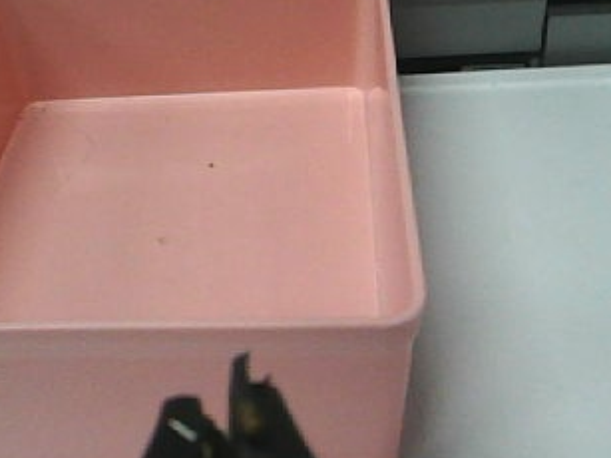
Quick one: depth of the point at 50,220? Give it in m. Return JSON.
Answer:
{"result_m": 0.524}
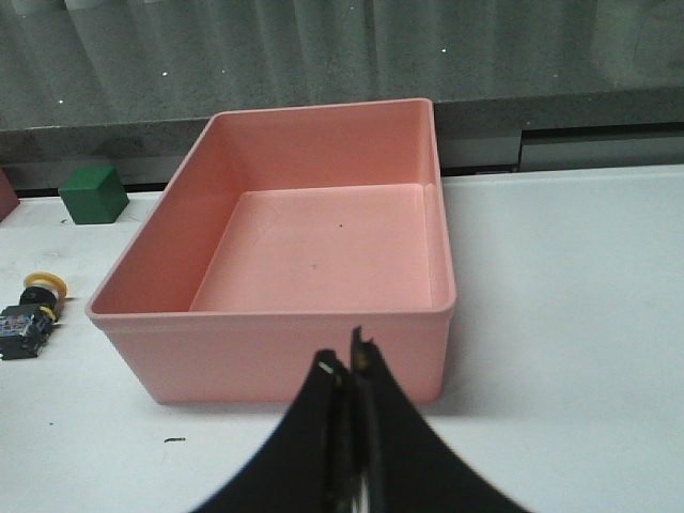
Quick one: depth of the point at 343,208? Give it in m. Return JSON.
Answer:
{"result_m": 0.585}
